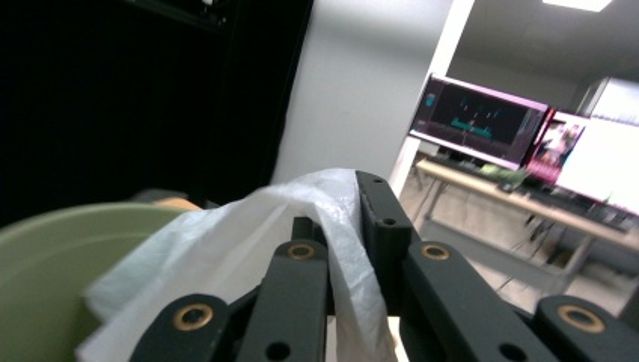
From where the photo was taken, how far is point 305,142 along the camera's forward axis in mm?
2034

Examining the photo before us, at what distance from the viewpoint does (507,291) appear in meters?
2.148

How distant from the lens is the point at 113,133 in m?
1.339

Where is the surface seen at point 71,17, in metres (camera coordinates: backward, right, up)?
(-1.043, -0.792, 0.523)

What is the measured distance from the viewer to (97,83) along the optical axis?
3.944ft

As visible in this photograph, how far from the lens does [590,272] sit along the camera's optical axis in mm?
2952

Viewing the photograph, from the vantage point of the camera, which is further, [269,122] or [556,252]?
[556,252]

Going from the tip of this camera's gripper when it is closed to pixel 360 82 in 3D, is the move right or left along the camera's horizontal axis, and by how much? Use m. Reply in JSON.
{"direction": "right", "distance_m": 0.226}

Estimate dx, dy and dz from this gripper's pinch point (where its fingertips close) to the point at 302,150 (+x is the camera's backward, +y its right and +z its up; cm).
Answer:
(-194.2, -11.2, 19.6)

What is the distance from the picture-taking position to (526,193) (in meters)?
1.505

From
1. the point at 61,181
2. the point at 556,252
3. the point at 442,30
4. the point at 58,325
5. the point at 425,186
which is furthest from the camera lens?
the point at 425,186

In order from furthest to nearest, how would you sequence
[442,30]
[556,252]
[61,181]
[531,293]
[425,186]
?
1. [425,186]
2. [556,252]
3. [531,293]
4. [442,30]
5. [61,181]

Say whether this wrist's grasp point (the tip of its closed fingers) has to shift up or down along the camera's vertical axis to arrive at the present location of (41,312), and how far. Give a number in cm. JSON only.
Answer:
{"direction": "down", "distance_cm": 10.2}

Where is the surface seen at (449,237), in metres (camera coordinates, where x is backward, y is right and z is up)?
(-1.878, 0.753, -0.328)

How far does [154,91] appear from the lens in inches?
55.45

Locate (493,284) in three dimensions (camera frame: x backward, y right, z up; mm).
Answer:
(-2208, 1185, -704)

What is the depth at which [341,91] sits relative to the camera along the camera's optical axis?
187.6 cm

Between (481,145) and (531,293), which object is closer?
(481,145)

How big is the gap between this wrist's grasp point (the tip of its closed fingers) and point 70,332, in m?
0.319

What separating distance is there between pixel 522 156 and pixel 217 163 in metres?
1.601

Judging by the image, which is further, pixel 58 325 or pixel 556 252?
pixel 556 252

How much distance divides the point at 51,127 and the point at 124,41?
39.9cm

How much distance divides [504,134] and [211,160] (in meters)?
1.530

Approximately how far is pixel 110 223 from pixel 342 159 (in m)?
1.692

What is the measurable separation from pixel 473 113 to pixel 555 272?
36.50 inches

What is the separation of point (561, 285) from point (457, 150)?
857 millimetres

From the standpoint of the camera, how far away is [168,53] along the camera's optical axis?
54.40 inches
